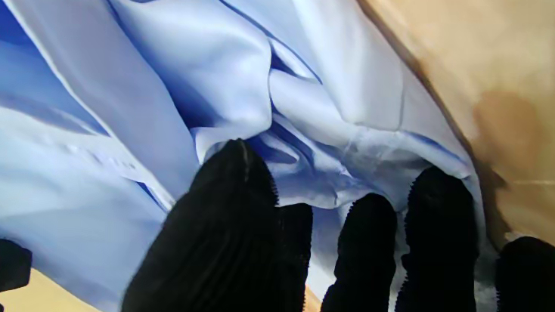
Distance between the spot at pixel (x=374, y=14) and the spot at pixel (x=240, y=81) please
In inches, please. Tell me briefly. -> Somewhere around 1.7 inches.
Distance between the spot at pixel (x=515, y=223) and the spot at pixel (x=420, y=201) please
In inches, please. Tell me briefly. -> Somewhere around 1.1 inches.
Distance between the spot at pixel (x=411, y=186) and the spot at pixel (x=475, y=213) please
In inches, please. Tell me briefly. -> Somewhere around 0.7 inches.
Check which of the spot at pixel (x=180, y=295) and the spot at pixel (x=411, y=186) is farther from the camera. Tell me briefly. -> My answer is the spot at pixel (x=411, y=186).
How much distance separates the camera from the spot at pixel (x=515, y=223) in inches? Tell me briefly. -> Maybe 4.3 inches.
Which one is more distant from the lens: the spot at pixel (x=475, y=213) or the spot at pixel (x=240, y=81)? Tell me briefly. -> The spot at pixel (x=240, y=81) is further away.
